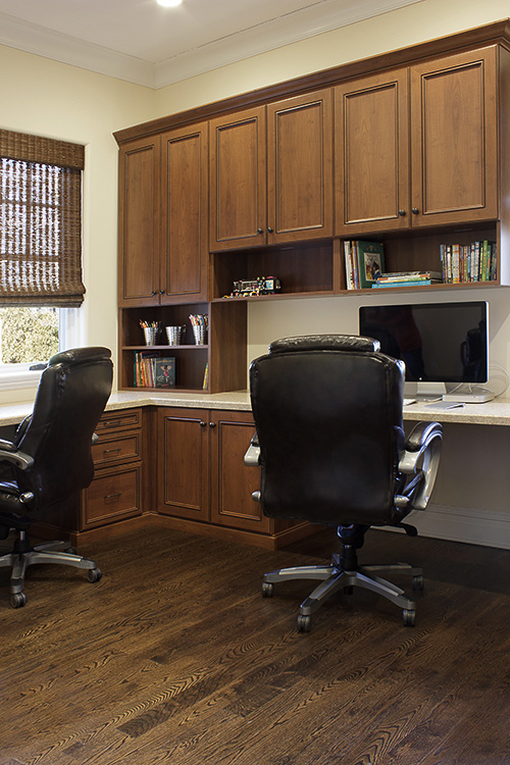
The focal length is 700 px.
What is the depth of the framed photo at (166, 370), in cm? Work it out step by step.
Opposite edges: (164, 357), (164, 387)
Actual span ≈ 20.3 cm
Apparent span = 387 − 357 = 30 px
Depth = focal length × actual span / apparent span = 700 × 20.3 / 30 = 473.7 cm
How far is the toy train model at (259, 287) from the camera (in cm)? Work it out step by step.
Opposite edges: (232, 289), (280, 284)
Actual span ≈ 28.8 cm
Apparent span = √((280 − 232)² + (289 − 284)²) = 48 px
Depth = focal length × actual span / apparent span = 700 × 28.8 / 48 = 420.0 cm
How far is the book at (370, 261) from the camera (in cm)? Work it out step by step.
Opposite edges: (362, 240), (368, 288)
Actual span ≈ 25.5 cm
Apparent span = √((368 − 362)² + (288 − 240)²) = 48 px
Depth = focal length × actual span / apparent span = 700 × 25.5 / 48 = 371.9 cm
